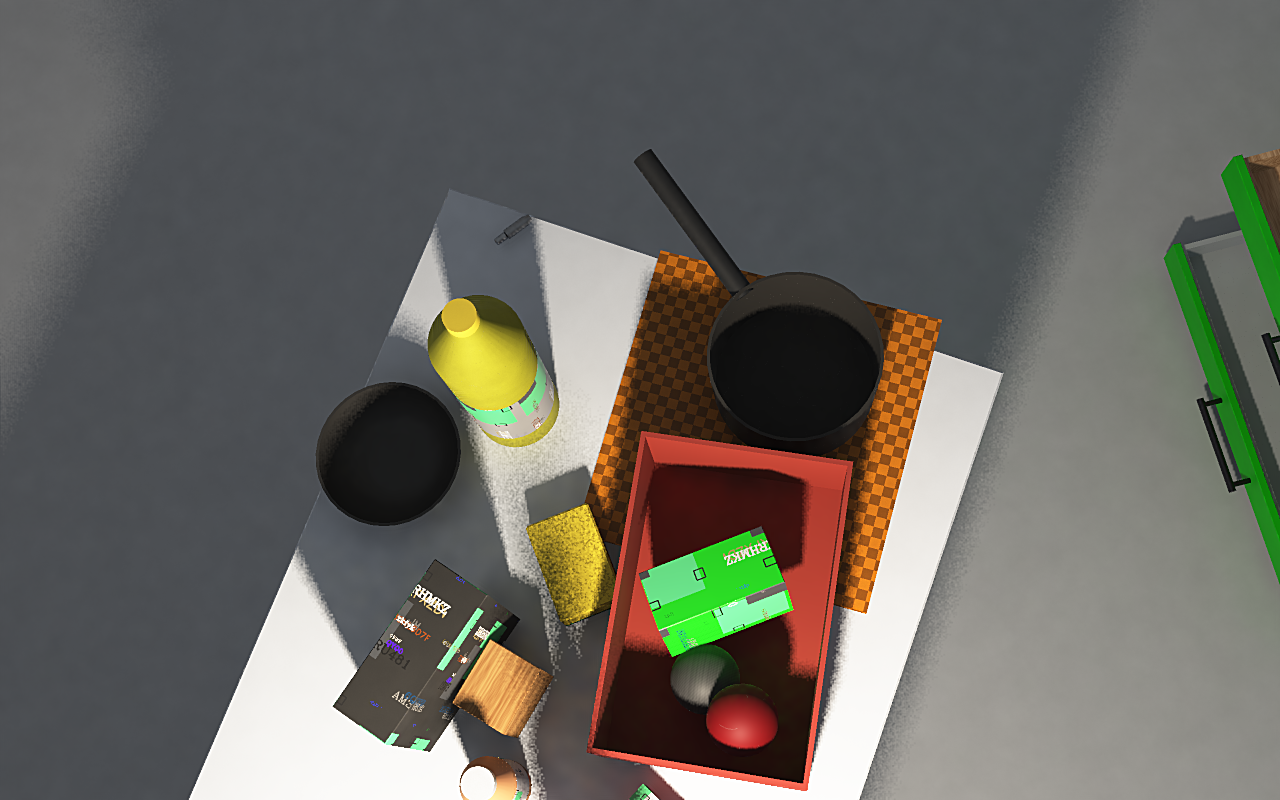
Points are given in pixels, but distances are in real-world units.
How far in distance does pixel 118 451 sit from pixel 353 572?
111.3cm

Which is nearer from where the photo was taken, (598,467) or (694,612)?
(694,612)

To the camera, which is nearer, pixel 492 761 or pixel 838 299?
pixel 492 761

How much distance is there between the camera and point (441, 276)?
168.0cm

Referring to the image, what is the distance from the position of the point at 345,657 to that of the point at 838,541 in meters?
0.51

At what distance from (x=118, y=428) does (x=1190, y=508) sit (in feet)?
5.57

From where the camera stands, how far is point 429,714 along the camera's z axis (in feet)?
4.80

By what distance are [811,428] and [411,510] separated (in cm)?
41.2

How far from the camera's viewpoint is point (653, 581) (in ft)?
4.84

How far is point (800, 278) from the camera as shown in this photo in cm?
155.6

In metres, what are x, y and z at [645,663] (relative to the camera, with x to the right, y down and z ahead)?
(0.005, 0.259, 1.556)

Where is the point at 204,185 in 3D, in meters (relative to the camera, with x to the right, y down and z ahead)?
(-0.735, -0.362, 2.675)

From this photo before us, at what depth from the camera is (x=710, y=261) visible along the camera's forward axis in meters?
1.55

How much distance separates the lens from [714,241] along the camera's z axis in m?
1.55

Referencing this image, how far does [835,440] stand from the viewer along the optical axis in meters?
1.55

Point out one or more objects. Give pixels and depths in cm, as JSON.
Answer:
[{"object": "bottle", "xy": [495, 780], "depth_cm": 140.2}, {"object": "bowl", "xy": [388, 454], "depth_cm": 163.2}]

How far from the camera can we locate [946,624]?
2391 mm

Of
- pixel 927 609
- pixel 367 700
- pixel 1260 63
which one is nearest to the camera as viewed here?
pixel 367 700
